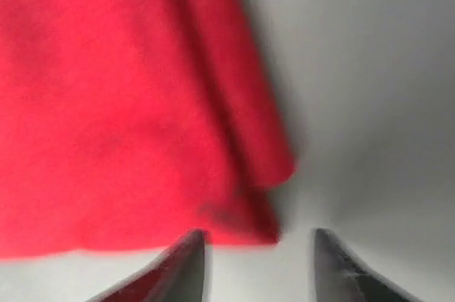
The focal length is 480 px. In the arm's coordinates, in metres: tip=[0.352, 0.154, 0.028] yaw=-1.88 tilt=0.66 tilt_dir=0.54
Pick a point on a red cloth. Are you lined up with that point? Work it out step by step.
Red cloth: pixel (79, 102)
Going straight down, the gripper lands at: (275, 221)
Gap right in the picture ~ -0.066 m
Gap up in the picture ~ 0.036 m
Picture right, in the arm's axes = (cos(yaw), sin(yaw)) = (cos(-1.88), sin(-1.88)) = (-0.304, -0.953)
Picture up, in the arm's axes = (-sin(yaw), cos(yaw)) = (0.953, -0.304)
Move = gap right * picture right + gap up * picture up = -0.066 * (-0.304, -0.953) + 0.036 * (0.953, -0.304) = (0.054, 0.052) m
Target = tip + move = (0.352, 0.154) + (0.054, 0.052) = (0.406, 0.206) m
Distance to move = sqrt(0.054**2 + 0.052**2) = 0.075 m
Lined up (within 0.02 m)? 0.075 >= 0.02, so no
